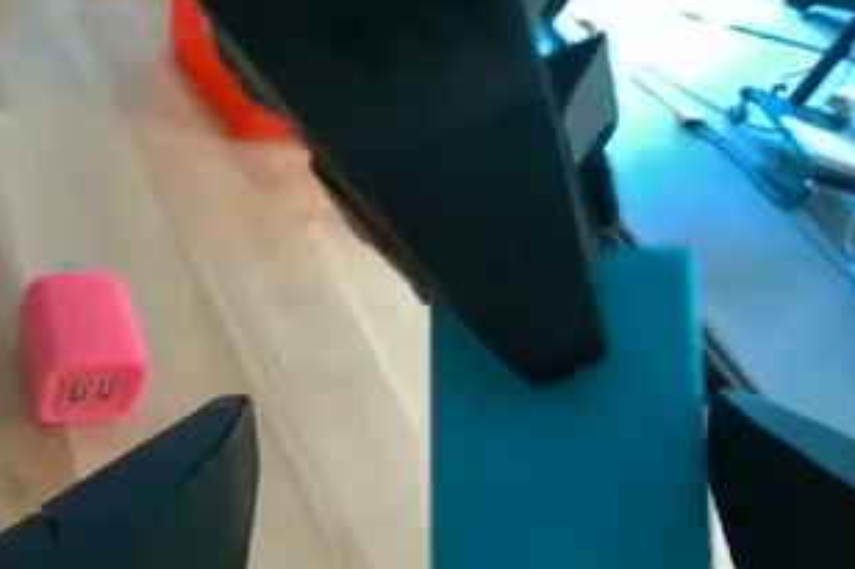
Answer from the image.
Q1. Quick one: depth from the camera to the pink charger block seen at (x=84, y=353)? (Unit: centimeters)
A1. around 28.4 centimeters

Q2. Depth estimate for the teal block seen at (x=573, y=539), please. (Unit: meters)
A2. around 0.108 meters

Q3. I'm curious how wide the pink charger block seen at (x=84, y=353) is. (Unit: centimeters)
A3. around 4.1 centimeters

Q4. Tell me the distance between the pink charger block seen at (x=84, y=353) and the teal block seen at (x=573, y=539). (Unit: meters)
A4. around 0.215 meters

